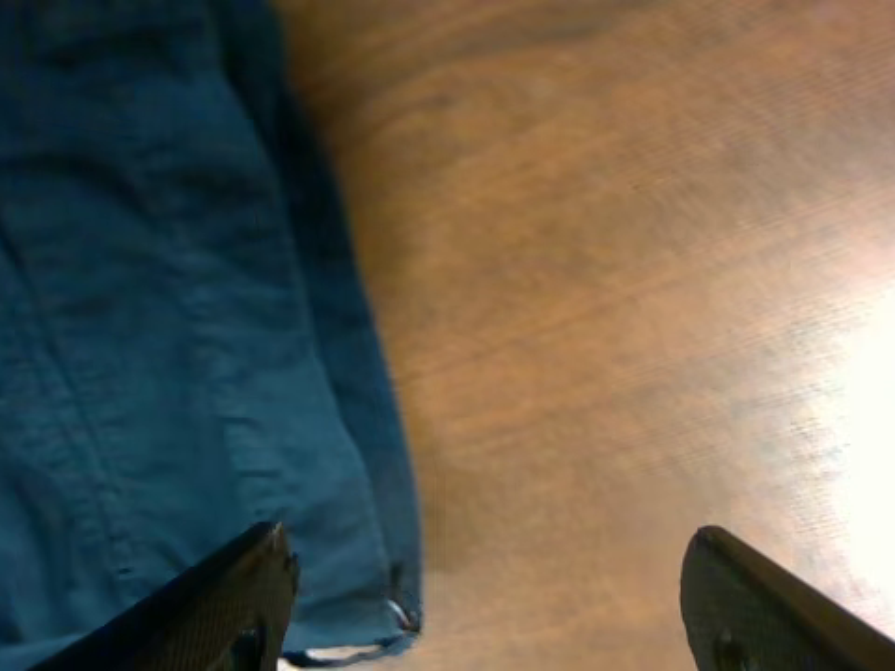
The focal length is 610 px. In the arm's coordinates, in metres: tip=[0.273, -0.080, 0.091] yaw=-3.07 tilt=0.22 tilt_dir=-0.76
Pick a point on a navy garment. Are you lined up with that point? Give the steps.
Navy garment: at (146, 407)
Spot straight below the gripper: (536, 358)
Offset right in the picture: about -0.140 m
Offset up in the picture: about -0.024 m
Picture right, in the arm's axes = (cos(yaw), sin(yaw)) = (cos(-3.07), sin(-3.07)) = (-0.997, -0.072)
Picture up, in the arm's axes = (-sin(yaw), cos(yaw)) = (0.072, -0.997)
Move = offset right * picture right + offset up * picture up = -0.140 * (-0.997, -0.072) + (-0.024) * (0.072, -0.997) = (0.138, 0.034) m
New position = tip + move = (0.273, -0.080) + (0.138, 0.034) = (0.411, -0.046) m
Distance to move = sqrt(0.138^2 + 0.034^2) = 0.142 m
Lined up (within 0.02 m)? 0.142 >= 0.02, so no
